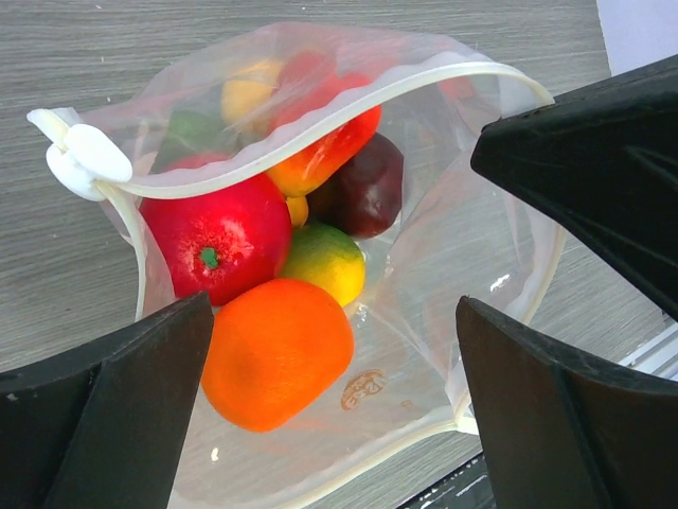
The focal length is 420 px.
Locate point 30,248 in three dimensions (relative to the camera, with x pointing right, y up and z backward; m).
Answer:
(-0.192, 0.005, -0.255)

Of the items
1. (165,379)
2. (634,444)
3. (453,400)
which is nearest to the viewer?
(634,444)

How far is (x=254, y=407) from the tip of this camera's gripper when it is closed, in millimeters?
62

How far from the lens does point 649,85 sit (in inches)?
3.09

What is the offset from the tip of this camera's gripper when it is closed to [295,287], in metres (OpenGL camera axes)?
(-0.018, 0.002, -0.044)

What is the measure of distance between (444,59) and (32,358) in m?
0.29

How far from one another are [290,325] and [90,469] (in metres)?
0.11

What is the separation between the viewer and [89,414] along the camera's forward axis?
76mm

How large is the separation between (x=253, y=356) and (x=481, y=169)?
11.7cm

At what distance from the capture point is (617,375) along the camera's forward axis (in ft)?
0.26

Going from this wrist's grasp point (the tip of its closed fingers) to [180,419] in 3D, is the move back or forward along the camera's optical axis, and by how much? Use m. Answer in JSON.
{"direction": "back", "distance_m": 0.030}

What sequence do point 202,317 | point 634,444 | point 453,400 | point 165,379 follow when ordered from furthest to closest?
point 453,400 > point 202,317 > point 165,379 > point 634,444

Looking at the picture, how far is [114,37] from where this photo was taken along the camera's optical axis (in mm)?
282

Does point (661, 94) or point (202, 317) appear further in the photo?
point (202, 317)

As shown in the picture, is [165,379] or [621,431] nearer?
[621,431]

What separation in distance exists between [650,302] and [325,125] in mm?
624

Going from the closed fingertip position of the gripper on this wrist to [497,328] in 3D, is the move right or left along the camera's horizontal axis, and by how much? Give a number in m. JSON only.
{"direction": "right", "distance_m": 0.045}

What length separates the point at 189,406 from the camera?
126 millimetres

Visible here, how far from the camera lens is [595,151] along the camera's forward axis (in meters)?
0.09

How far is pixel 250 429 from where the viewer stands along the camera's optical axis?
18.3 cm

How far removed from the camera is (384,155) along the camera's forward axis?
0.28 m

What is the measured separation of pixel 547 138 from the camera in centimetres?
9.4

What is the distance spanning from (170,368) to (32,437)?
0.05 m

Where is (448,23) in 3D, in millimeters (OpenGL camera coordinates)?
(110, 235, -416)

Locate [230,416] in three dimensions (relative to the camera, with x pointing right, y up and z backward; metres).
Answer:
(-0.048, -0.070, -0.181)

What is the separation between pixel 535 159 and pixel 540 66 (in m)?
0.46

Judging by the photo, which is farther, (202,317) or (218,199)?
(218,199)
